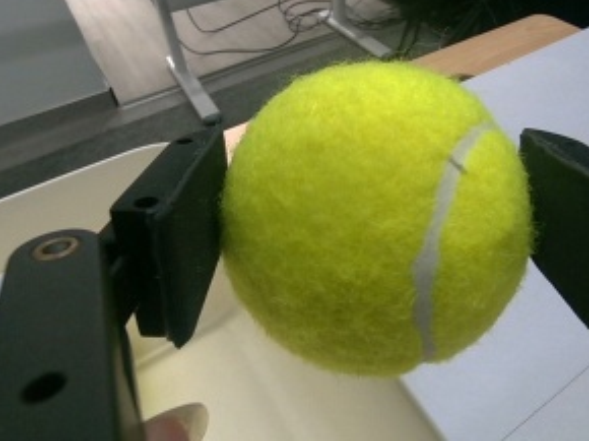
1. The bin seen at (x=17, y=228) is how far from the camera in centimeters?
Approx. 20.9 cm.
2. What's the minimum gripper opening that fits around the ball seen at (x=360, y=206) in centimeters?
Approx. 6.7 cm.
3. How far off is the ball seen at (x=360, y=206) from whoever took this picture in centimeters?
Approx. 8.2 cm.
